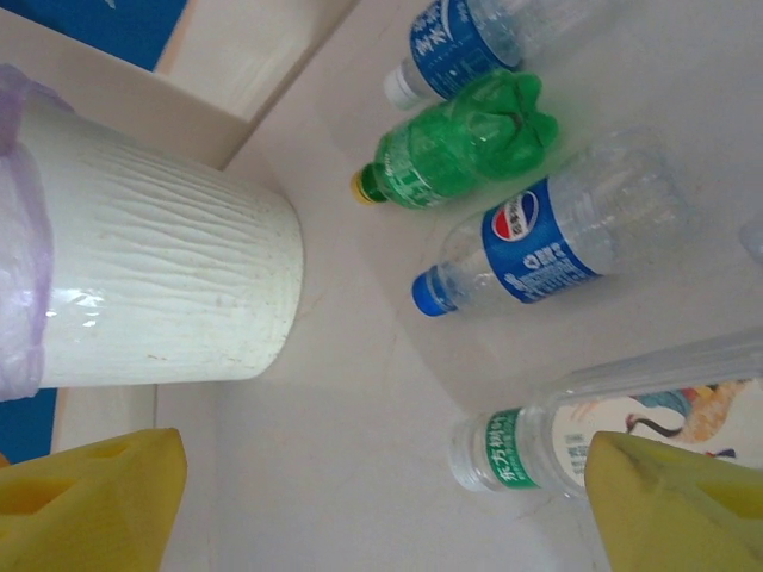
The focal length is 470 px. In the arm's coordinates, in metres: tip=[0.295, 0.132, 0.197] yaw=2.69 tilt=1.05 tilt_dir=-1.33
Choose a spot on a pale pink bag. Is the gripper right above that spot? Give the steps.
Pale pink bag: pixel (18, 238)
Going straight down, the gripper lands at: (685, 432)
Gap right in the image ~ -0.297 m
Gap up in the image ~ 0.115 m
Image right, in the arm's axes = (cos(yaw), sin(yaw)) = (cos(2.69), sin(2.69)) = (-0.900, 0.436)
Image up, in the arm's axes = (-sin(yaw), cos(yaw)) = (-0.436, -0.900)
Move = gap right * image right + gap up * image up = -0.297 * (-0.900, 0.436) + 0.115 * (-0.436, -0.900) = (0.217, -0.233) m
Goal = tip + move = (0.295, 0.132) + (0.217, -0.233) = (0.512, -0.101) m
Length of the move = sqrt(0.217**2 + (-0.233)**2) = 0.318 m
Lined up (within 0.02 m)? 0.318 >= 0.02, so no
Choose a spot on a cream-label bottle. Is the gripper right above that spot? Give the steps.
Cream-label bottle: pixel (576, 427)
Going straight down, the gripper lands at: (685, 432)
Gap right in the image ~ -0.021 m
Gap up in the image ~ 0.003 m
Image right, in the arm's axes = (cos(yaw), sin(yaw)) = (cos(2.69), sin(2.69)) = (-0.900, 0.436)
Image up, in the arm's axes = (-sin(yaw), cos(yaw)) = (-0.436, -0.900)
Move = gap right * image right + gap up * image up = -0.021 * (-0.900, 0.436) + 0.003 * (-0.436, -0.900) = (0.018, -0.012) m
Goal = tip + move = (0.295, 0.132) + (0.018, -0.012) = (0.313, 0.120) m
Length of the move = sqrt(0.018**2 + (-0.012)**2) = 0.022 m
Lined up (within 0.02 m)? 0.022 >= 0.02, so no
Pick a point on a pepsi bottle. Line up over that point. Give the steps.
Pepsi bottle: pixel (549, 244)
Going straight down, the gripper lands at: (685, 432)
Gap right in the image ~ -0.028 m
Gap up in the image ~ 0.084 m
Image right, in the arm's axes = (cos(yaw), sin(yaw)) = (cos(2.69), sin(2.69)) = (-0.900, 0.436)
Image up, in the arm's axes = (-sin(yaw), cos(yaw)) = (-0.436, -0.900)
Move = gap right * image right + gap up * image up = -0.028 * (-0.900, 0.436) + 0.084 * (-0.436, -0.900) = (-0.011, -0.088) m
Goal = tip + move = (0.295, 0.132) + (-0.011, -0.088) = (0.284, 0.044) m
Length of the move = sqrt((-0.011)**2 + (-0.088)**2) = 0.089 m
Lined up before the move (within 0.02 m)? 0.089 >= 0.02, so no
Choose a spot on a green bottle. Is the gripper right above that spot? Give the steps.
Green bottle: pixel (459, 144)
Going straight down, the gripper lands at: (685, 432)
Gap right in the image ~ -0.073 m
Gap up in the image ~ 0.156 m
Image right, in the arm's axes = (cos(yaw), sin(yaw)) = (cos(2.69), sin(2.69)) = (-0.900, 0.436)
Image up, in the arm's axes = (-sin(yaw), cos(yaw)) = (-0.436, -0.900)
Move = gap right * image right + gap up * image up = -0.073 * (-0.900, 0.436) + 0.156 * (-0.436, -0.900) = (-0.002, -0.172) m
Goal = tip + move = (0.295, 0.132) + (-0.002, -0.172) = (0.293, -0.040) m
Length of the move = sqrt((-0.002)**2 + (-0.172)**2) = 0.172 m
Lined up (within 0.02 m)? 0.172 >= 0.02, so no
